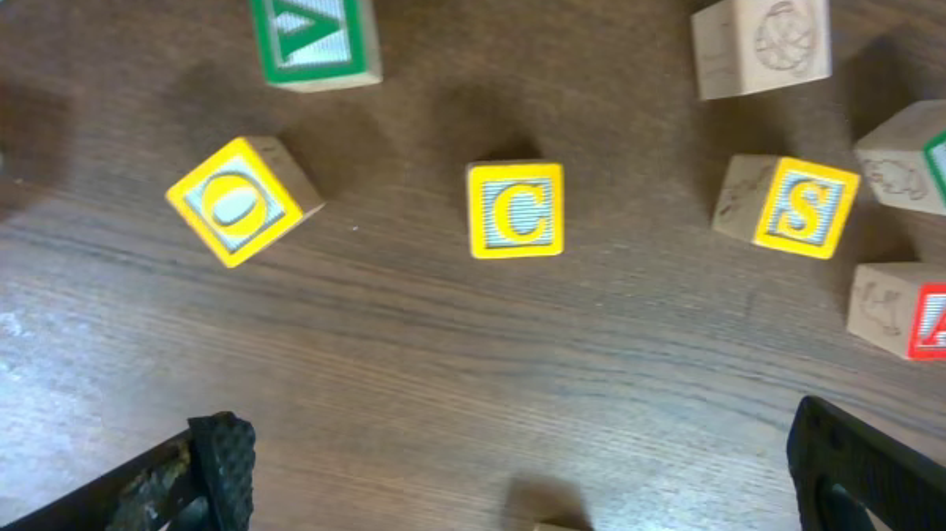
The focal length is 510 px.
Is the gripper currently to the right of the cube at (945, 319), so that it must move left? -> no
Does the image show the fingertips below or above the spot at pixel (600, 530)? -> In the image, the fingertips are above the spot at pixel (600, 530).
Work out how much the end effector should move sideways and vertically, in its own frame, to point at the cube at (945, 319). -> It's 165 mm to the right and 32 mm down in the gripper's frame.
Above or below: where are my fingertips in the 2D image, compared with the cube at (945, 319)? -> In the 2D image, the fingertips are below the cube at (945, 319).
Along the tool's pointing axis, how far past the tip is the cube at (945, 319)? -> I'd say 90 mm.
